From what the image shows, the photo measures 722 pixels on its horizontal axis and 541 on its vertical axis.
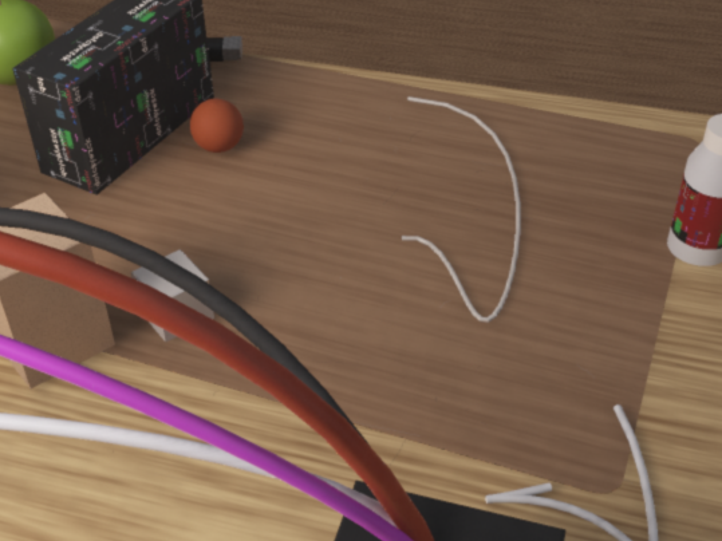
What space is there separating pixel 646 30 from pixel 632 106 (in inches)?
66.81

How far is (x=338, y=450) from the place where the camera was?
1.286 ft

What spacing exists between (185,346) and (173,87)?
0.846 feet

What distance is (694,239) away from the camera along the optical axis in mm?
738

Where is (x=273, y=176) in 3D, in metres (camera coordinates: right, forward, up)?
(-0.069, 0.833, 0.074)

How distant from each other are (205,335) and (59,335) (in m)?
0.34

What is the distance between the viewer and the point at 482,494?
60.9 cm

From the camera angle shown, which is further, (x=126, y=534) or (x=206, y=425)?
(x=126, y=534)

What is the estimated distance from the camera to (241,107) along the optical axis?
35.58 inches

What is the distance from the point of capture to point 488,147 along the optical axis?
0.86 meters

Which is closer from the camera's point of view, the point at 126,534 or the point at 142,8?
the point at 126,534

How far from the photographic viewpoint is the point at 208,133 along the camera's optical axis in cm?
82.8

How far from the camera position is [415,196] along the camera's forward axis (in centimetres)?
81.2

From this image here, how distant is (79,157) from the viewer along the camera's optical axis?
0.80m

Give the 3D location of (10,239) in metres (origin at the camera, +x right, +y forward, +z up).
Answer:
(-0.114, 0.340, 0.010)

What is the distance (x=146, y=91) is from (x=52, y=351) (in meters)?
0.25
